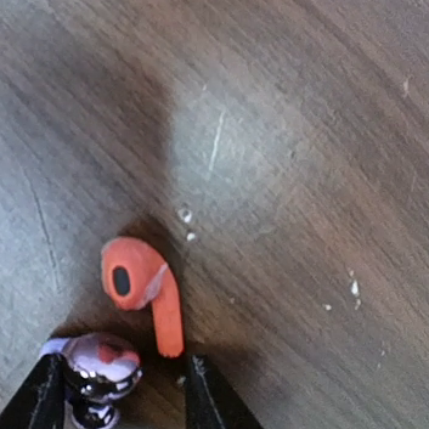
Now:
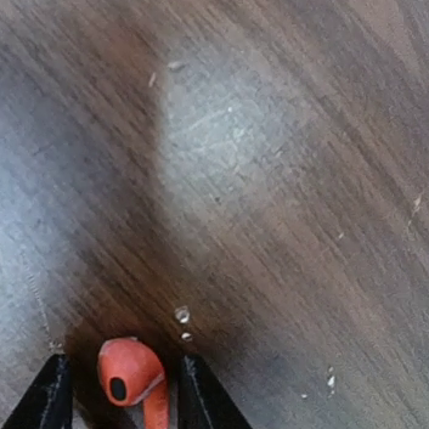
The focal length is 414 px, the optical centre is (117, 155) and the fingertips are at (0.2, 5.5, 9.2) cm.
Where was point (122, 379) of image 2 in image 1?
[125, 268]
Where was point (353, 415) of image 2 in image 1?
[385, 332]
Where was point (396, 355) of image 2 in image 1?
[419, 255]
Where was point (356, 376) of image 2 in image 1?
[381, 281]
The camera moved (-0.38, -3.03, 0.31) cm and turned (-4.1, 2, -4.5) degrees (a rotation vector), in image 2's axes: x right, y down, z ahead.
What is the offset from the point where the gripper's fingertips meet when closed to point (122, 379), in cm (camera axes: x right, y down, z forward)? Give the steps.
Match in image 1: (125, 268)
Lens distortion: too large to triangulate
Estimated depth ≈ 8.1 cm
Right of the camera ≈ 0.1 cm
Down from the camera ≈ 4.9 cm
Offset = (right, down, depth) - fingertips = (0.1, 4.9, 8.1) - (0.2, 5.5, 9.2) = (-0.1, -0.6, -1.1) cm
Between the fingers? yes
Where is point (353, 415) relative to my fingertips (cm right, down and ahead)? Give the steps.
Match in image 1: (385, 332)
Lens distortion: too large to triangulate
Estimated depth ≈ 9.2 cm
Right of the camera ≈ 7.0 cm
Down from the camera ≈ 7.7 cm
Offset = (right, down, depth) - fingertips = (7.0, 7.7, 9.2) - (0.2, 5.5, 9.2) = (6.8, 2.2, 0.0) cm
Between the fingers? no
